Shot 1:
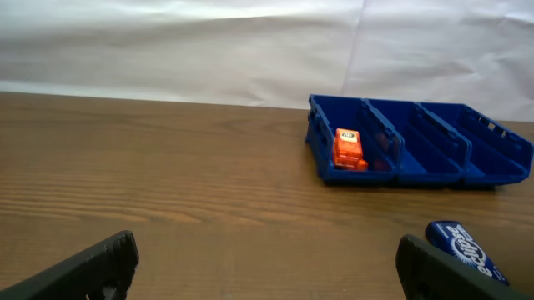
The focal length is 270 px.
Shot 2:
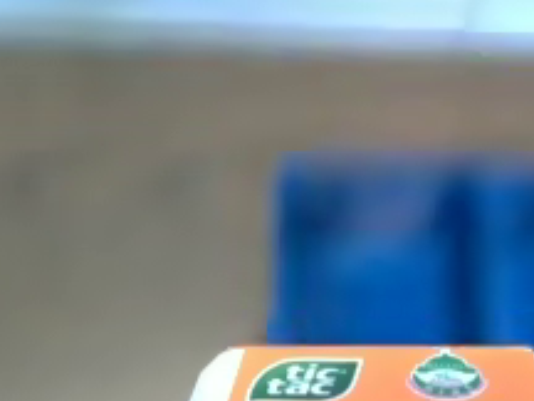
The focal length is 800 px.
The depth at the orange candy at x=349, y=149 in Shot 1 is 40.4 cm.
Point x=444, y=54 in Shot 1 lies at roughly 56.8 cm from the camera.
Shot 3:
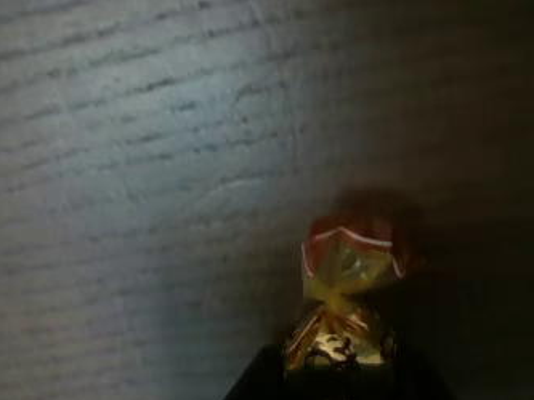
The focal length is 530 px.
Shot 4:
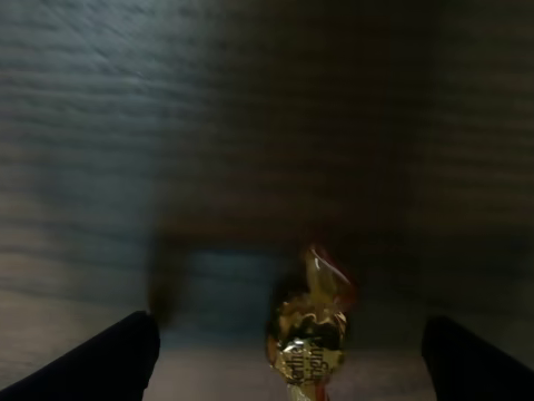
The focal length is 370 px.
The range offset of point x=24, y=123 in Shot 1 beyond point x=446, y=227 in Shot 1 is 17.0 cm.
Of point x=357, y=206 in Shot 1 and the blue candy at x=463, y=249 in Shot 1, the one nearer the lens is the blue candy at x=463, y=249 in Shot 1.
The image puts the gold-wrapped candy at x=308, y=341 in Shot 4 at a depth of 8.6 cm.
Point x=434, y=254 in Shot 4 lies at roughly 9.2 cm from the camera.
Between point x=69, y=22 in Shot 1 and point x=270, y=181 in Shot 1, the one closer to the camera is point x=270, y=181 in Shot 1.
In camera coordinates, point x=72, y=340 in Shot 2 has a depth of 41.9 cm.
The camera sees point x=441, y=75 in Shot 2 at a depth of 47.8 cm.
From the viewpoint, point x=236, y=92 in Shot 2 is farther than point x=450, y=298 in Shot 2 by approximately 7.1 cm.
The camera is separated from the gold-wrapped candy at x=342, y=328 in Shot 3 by 8.4 cm.
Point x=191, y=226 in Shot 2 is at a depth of 44.4 cm.
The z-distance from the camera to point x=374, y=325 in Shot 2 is 41.1 cm.
